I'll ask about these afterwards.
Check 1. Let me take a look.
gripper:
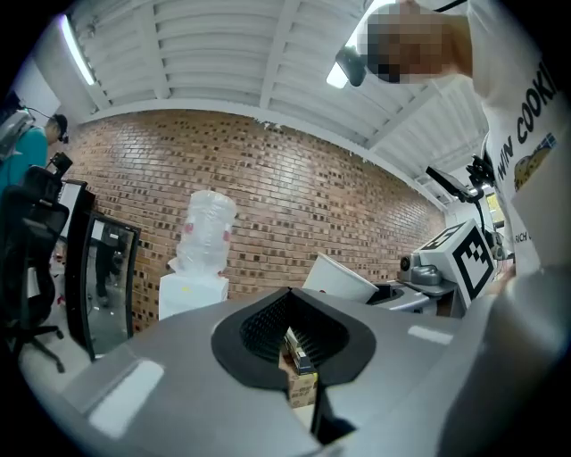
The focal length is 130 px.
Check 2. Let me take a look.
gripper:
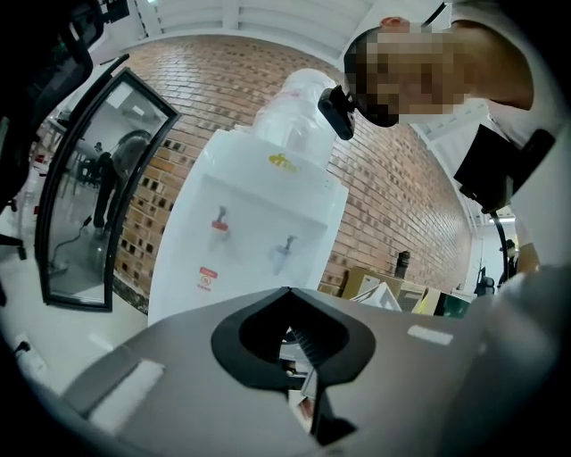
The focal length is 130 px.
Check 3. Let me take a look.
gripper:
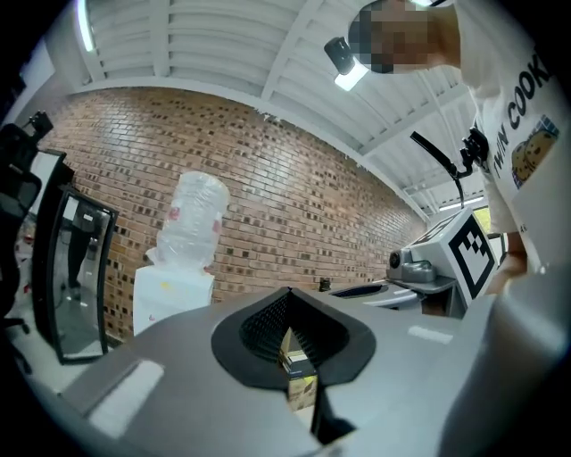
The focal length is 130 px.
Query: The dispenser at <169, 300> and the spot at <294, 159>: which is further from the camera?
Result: spot at <294, 159>
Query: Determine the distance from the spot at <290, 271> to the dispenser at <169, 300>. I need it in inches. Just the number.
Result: 31.1
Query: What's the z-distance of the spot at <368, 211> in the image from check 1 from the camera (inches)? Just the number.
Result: 55.8
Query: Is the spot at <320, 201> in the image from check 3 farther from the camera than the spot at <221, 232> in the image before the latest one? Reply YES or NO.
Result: YES.
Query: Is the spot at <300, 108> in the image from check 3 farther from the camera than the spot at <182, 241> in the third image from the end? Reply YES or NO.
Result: YES.
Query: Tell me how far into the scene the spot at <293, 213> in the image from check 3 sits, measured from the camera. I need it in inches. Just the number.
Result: 43.3
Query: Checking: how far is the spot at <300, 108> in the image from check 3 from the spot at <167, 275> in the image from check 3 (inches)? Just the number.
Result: 82.3
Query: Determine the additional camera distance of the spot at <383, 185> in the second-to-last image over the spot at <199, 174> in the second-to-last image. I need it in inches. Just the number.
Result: 24.5
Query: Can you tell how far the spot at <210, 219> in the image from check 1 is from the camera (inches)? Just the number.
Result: 23.4
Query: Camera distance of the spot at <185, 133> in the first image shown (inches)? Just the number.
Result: 38.5
